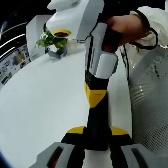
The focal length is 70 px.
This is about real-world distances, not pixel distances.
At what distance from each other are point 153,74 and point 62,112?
0.811 feet

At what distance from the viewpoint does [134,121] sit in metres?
0.117

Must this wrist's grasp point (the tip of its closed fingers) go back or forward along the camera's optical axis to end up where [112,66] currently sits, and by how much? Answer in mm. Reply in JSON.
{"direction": "back", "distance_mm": 35}

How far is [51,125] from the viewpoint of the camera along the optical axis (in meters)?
0.135

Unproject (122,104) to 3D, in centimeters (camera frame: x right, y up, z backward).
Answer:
(9.0, -4.8, -15.2)

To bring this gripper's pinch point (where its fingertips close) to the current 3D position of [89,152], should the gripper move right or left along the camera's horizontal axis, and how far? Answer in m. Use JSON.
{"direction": "left", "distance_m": 0.018}

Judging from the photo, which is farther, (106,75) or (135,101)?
(135,101)

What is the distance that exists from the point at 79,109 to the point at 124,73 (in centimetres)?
21.9

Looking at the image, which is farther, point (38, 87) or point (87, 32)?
point (38, 87)

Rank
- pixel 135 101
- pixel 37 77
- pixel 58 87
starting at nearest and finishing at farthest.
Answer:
pixel 135 101 < pixel 58 87 < pixel 37 77

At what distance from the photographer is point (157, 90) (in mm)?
101

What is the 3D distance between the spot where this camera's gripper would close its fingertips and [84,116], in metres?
0.036

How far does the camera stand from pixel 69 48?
0.598 m

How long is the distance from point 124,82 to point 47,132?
0.258 metres

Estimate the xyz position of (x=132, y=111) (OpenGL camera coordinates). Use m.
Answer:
(0.115, -0.067, -0.142)

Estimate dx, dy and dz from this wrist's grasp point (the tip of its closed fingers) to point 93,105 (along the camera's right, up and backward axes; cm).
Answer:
(-0.5, 2.2, -0.5)

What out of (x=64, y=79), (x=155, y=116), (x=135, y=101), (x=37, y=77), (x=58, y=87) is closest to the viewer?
(x=155, y=116)

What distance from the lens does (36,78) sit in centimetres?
33.2

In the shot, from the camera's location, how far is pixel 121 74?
25.5cm

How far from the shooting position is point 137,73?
198 millimetres

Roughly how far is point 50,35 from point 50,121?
2.185ft

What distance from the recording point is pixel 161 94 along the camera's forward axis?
8.4cm

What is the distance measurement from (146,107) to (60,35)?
215 millimetres

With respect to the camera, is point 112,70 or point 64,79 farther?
point 64,79

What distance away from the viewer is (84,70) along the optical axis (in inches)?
12.28

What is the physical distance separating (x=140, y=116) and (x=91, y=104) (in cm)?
11.3

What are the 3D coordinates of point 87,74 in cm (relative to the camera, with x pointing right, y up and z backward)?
(0.5, 1.6, -13.0)
